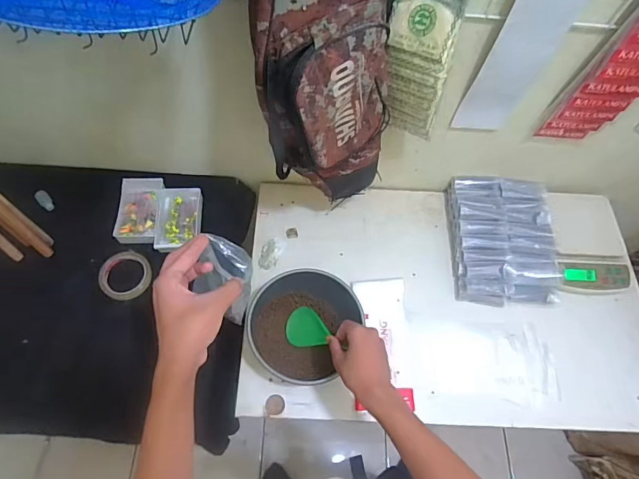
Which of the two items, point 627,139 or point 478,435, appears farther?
point 478,435

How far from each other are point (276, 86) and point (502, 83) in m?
0.389

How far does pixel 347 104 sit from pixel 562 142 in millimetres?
500

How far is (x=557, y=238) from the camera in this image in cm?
90.3

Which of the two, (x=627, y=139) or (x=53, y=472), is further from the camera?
(x=53, y=472)

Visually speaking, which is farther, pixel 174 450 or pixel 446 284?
pixel 446 284

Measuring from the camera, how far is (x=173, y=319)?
16.39 inches

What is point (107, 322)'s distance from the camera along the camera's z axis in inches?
30.45

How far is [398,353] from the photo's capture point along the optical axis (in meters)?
0.789

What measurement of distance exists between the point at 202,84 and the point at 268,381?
54.8 centimetres

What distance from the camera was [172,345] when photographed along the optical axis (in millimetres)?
408

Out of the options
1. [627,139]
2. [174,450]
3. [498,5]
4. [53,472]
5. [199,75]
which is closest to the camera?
[174,450]

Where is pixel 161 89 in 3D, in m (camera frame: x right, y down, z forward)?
(-0.281, -0.267, 0.724)

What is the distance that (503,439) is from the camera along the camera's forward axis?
1.371m

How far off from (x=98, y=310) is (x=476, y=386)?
28.61 inches

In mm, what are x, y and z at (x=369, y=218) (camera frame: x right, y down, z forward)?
(111, -48, 922)

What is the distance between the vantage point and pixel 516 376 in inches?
30.74

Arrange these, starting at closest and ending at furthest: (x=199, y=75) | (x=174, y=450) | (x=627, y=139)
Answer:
(x=174, y=450), (x=199, y=75), (x=627, y=139)

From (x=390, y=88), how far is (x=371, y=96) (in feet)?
0.281

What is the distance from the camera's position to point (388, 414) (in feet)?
1.733

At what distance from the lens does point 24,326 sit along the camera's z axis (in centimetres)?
77.0

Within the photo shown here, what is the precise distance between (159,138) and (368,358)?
58.6 centimetres

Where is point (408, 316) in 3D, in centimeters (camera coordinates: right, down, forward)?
(17.6, 15.2, 82.2)
